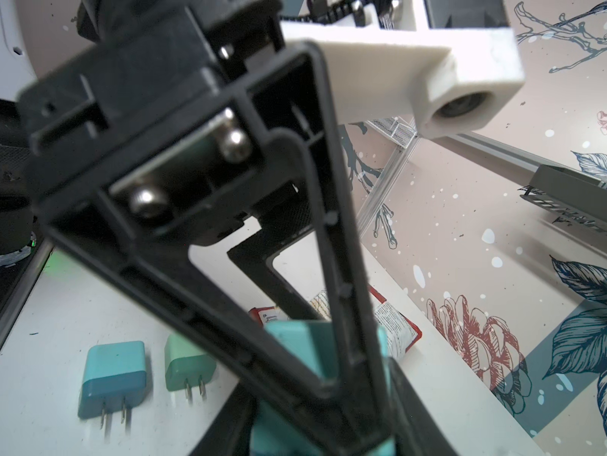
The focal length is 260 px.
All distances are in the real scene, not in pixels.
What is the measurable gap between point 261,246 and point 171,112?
81mm

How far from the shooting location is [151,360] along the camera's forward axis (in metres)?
0.27

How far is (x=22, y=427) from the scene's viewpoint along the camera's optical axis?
19.9cm

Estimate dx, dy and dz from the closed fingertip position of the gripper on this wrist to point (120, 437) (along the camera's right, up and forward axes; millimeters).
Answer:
(-150, -106, 121)

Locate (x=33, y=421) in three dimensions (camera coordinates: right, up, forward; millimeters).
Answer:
(-196, -132, 204)

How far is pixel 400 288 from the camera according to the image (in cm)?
70.6

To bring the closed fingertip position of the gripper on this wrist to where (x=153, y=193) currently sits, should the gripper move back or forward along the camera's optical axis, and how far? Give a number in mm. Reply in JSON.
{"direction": "back", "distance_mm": 38}

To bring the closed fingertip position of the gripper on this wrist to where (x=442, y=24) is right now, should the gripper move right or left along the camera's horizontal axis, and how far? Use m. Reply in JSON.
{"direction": "right", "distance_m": 0.041}

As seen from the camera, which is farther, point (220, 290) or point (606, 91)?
point (606, 91)

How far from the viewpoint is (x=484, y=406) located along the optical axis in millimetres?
448

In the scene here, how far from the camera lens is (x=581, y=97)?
0.50 metres

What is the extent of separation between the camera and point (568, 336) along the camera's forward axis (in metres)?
0.46

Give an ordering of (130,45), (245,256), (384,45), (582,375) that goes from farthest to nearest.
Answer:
(582,375), (245,256), (384,45), (130,45)

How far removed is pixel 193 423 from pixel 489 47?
1.050 feet

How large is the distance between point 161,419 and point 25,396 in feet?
0.32

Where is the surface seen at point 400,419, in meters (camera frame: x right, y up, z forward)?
(0.025, -0.046, 0.065)

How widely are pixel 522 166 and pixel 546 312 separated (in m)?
0.29

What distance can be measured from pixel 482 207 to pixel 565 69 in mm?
328

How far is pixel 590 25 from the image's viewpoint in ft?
1.65

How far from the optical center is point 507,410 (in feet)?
1.65

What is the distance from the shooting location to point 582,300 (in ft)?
1.47

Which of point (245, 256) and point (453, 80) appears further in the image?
point (245, 256)

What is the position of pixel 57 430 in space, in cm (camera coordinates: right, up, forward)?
(-18.0, -13.9, 20.5)

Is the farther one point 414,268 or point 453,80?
point 414,268

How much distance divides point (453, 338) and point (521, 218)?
0.32 metres

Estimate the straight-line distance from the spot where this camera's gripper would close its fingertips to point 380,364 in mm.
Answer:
44

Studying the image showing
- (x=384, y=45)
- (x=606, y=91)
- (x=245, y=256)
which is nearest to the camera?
(x=384, y=45)
